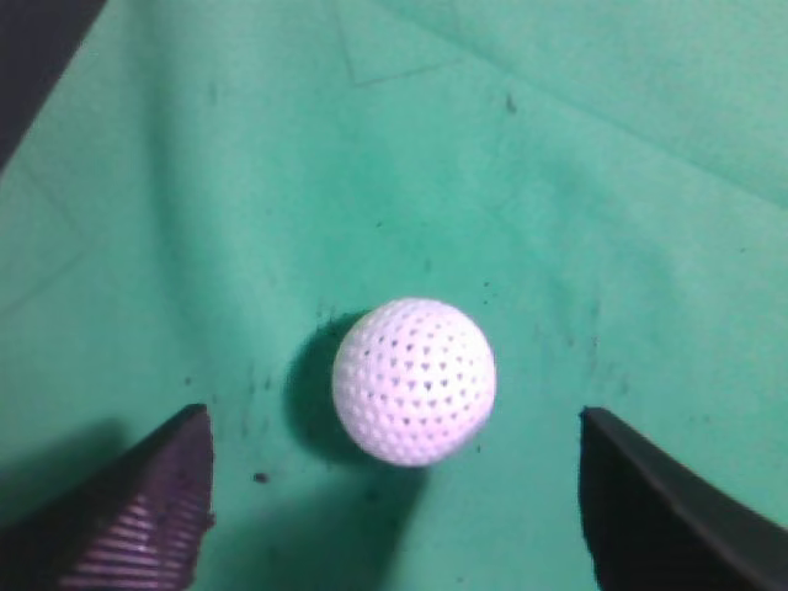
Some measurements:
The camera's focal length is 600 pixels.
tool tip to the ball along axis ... 0.7 inches.
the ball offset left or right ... 0.2 inches right.
